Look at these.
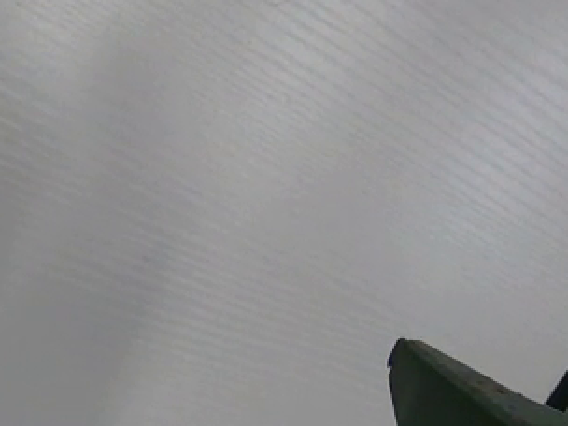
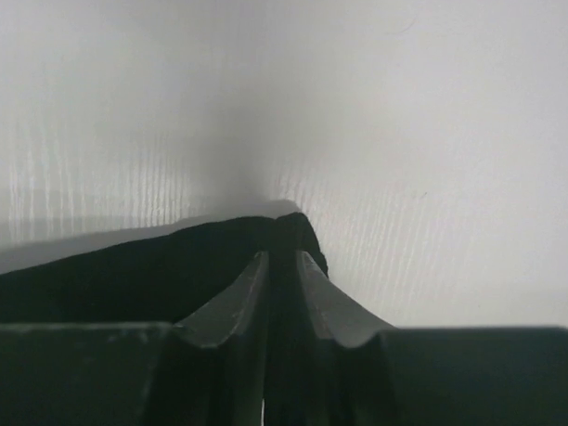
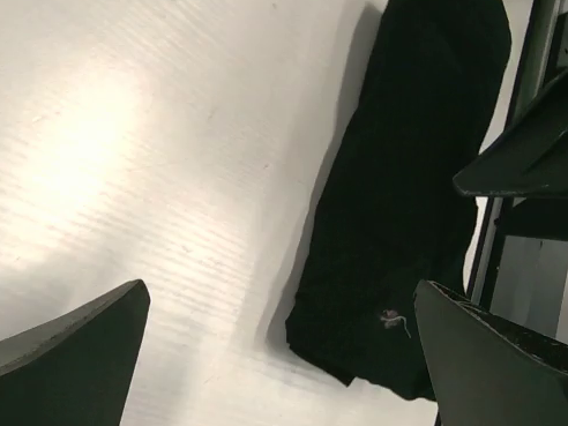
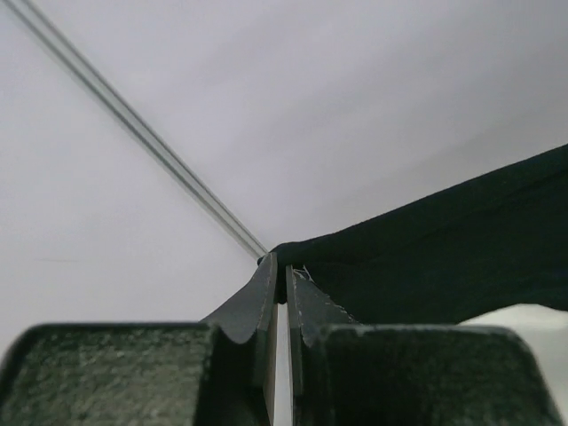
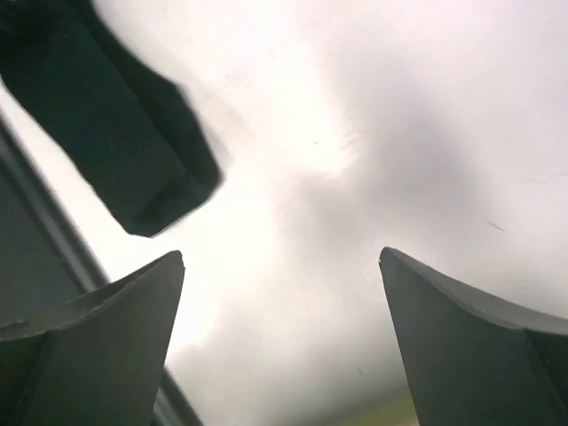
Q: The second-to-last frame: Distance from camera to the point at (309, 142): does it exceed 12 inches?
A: yes
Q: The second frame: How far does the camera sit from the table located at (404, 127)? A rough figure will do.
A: 7 inches
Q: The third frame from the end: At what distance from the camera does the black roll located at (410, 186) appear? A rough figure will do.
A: 11 inches
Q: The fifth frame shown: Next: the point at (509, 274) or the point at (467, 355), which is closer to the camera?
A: the point at (467, 355)
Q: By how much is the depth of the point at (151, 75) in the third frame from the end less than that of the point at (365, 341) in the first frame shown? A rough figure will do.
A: 3 inches
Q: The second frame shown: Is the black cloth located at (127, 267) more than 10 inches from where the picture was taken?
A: no
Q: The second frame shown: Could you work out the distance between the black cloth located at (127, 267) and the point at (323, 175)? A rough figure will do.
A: 4 inches
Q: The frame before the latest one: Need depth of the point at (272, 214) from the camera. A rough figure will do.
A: 32 inches
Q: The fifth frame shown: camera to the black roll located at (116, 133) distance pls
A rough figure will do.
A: 13 inches
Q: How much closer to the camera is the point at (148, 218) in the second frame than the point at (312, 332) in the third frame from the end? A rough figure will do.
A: 3 inches
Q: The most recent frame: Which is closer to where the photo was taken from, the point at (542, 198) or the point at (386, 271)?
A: the point at (386, 271)
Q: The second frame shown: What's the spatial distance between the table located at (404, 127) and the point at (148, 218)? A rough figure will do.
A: 5 inches
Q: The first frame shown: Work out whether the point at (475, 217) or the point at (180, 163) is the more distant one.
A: the point at (475, 217)
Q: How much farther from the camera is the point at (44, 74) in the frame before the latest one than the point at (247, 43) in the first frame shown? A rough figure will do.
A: 9 inches
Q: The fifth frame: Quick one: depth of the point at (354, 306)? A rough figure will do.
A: 13 inches
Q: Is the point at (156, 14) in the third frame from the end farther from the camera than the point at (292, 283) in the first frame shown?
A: no
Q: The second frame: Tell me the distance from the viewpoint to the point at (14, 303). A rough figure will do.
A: 6 inches
